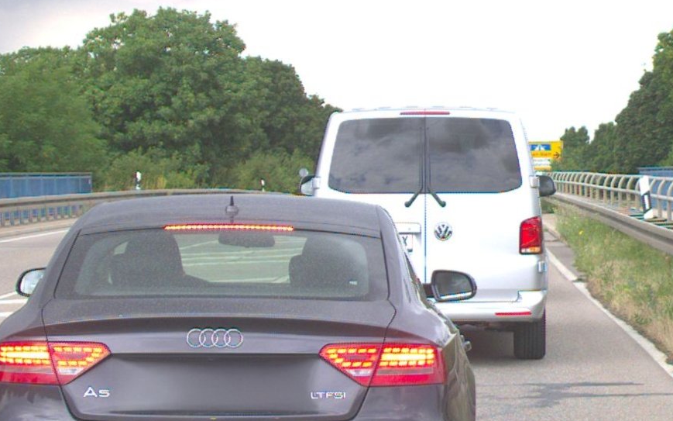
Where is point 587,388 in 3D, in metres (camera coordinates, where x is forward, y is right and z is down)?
(18.23, 1.73, 1.22)

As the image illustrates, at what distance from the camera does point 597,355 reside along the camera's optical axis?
830 inches

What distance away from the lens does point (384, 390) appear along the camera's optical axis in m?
8.93

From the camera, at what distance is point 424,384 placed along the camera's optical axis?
8932 mm

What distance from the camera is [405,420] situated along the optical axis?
8.88 metres

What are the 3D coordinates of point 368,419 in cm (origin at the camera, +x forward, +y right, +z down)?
(886, 11, 69)

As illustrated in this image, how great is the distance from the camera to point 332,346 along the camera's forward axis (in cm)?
891

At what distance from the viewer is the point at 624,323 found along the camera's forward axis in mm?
25159

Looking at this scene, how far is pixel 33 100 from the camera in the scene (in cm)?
7879

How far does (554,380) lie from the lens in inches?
754

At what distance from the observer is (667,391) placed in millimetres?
18009
